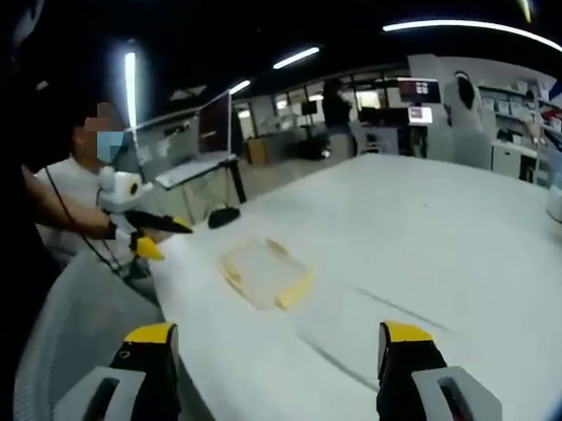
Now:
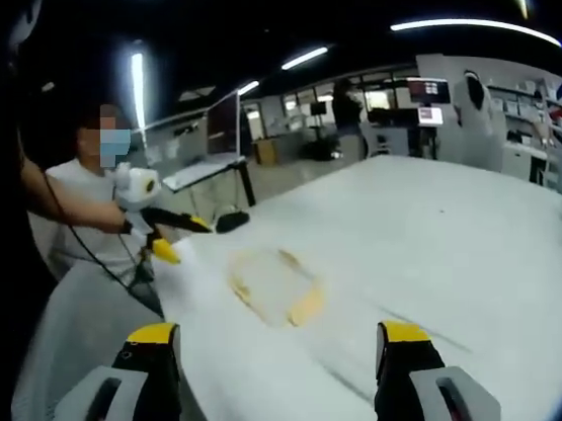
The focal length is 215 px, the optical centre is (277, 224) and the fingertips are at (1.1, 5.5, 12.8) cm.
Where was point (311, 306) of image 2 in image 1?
[300, 292]
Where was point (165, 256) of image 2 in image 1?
[150, 254]
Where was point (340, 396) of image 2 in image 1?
[330, 374]
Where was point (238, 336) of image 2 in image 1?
[231, 321]
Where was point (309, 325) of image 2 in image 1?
[298, 310]
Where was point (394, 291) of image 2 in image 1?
[380, 279]
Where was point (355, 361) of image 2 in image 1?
[343, 341]
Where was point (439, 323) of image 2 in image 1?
[424, 308]
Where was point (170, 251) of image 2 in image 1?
[155, 249]
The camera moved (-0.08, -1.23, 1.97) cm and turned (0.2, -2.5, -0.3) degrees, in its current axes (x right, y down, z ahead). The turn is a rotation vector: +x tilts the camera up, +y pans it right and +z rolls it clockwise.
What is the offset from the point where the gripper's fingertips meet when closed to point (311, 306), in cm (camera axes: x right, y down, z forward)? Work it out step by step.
Same point in image 1: (300, 292)
Lens distortion: too large to triangulate
Estimated depth ~ 27.7 cm
Right of the camera ~ 4.7 cm
Down from the camera ~ 11.3 cm
Offset = (right, down, depth) - fingertips = (4.7, 11.3, 27.7) - (1.1, 5.5, 12.8) = (3.6, 5.8, 14.9) cm
Is that point where the fingertips would close? no
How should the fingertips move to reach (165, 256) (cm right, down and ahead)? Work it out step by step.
Same point in image 1: (150, 254)
Lens distortion: too large to triangulate
Estimated depth ~ 29.5 cm
Right of the camera ~ -17.1 cm
Down from the camera ~ 5.0 cm
Offset = (right, down, depth) - fingertips = (-17.1, 5.0, 29.5) - (1.1, 5.5, 12.8) = (-18.2, -0.5, 16.7) cm
Is that point where the fingertips would close? no
